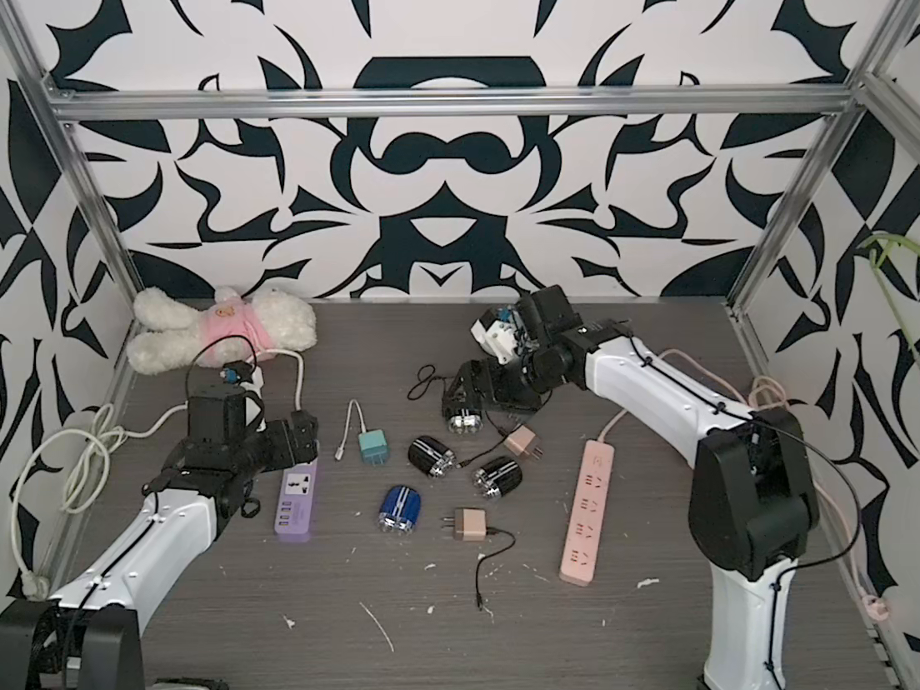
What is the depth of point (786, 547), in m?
0.554
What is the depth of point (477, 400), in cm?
84.0
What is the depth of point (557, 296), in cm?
78.2
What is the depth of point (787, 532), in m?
0.556
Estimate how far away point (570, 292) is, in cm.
126.1
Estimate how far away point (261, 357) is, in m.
1.084
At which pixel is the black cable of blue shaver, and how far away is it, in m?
(492, 529), 0.917 m
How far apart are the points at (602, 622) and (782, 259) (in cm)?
73.9
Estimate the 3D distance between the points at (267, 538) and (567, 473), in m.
0.465
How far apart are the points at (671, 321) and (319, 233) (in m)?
0.691
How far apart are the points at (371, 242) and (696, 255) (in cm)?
61.3
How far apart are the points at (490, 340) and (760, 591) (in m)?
0.444
